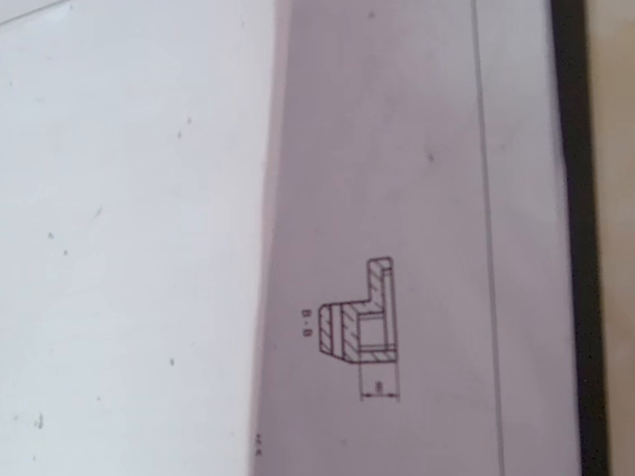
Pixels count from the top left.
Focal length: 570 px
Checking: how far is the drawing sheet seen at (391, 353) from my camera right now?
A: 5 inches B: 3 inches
A
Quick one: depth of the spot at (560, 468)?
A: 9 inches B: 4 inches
B
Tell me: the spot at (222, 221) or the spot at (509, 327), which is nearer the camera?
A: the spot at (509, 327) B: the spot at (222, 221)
A
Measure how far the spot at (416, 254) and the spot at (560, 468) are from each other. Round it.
2 inches
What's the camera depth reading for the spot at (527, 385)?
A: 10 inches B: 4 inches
B
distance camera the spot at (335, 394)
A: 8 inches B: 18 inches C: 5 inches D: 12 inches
C
